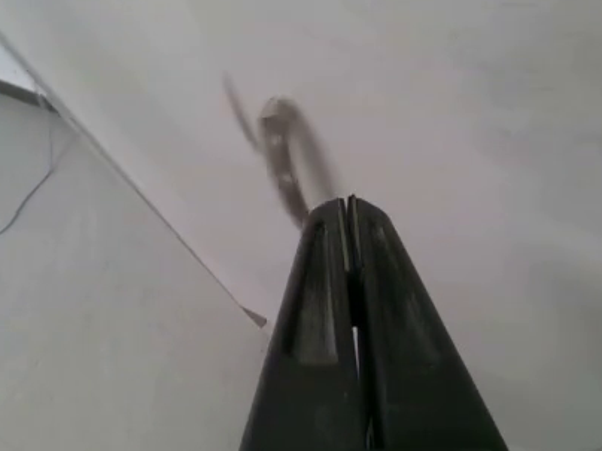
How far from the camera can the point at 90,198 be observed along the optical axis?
4.394 ft

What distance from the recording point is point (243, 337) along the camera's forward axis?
1.014 meters

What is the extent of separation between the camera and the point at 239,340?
1.013 metres

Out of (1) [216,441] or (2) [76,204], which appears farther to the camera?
(2) [76,204]

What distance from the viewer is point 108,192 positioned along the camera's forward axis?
1331 millimetres

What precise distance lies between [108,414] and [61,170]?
29.12 inches

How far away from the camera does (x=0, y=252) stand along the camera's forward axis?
1323 millimetres

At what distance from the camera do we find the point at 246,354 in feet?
3.256

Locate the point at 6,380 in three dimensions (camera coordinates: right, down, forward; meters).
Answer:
(-0.669, 0.353, 1.102)

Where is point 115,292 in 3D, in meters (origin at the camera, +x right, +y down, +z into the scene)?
(-0.444, 0.160, 1.164)

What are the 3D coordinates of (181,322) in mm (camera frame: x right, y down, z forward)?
(-266, 214, 1074)

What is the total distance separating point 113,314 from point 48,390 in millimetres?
209

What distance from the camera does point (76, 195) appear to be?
1356 mm

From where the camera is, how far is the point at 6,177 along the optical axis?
1462mm

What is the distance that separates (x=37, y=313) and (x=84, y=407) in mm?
296

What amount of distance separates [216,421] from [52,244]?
69.0 centimetres

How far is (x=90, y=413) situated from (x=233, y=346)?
336mm

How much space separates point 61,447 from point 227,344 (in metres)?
0.401

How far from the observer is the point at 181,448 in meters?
0.939
